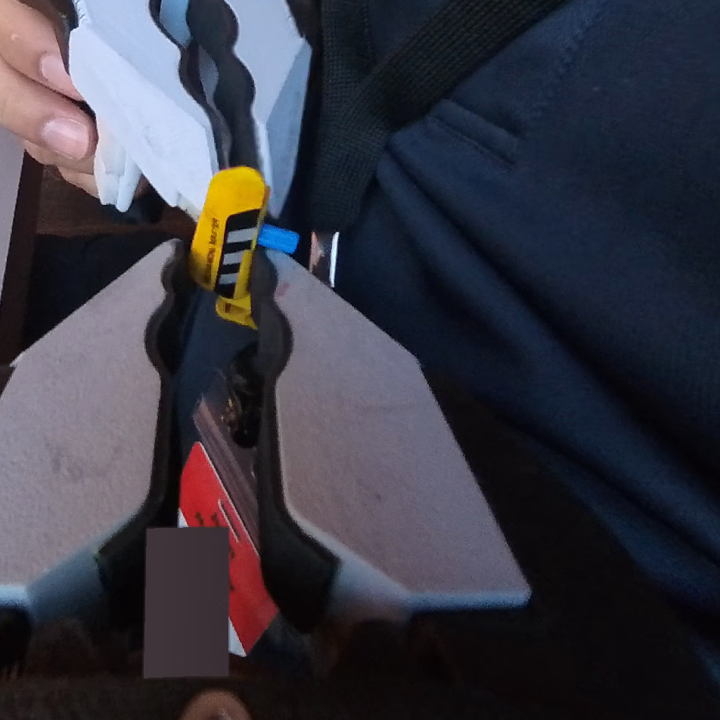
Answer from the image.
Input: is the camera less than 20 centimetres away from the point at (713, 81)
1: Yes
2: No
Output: 1
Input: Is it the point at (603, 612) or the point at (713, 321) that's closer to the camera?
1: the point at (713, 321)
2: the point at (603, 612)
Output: 2
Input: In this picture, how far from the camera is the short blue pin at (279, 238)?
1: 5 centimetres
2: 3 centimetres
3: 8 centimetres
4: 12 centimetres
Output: 4
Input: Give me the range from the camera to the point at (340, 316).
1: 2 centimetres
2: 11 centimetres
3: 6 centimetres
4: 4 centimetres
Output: 2
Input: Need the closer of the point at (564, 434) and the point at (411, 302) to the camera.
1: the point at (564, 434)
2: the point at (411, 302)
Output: 1
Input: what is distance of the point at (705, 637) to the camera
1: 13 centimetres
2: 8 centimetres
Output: 1
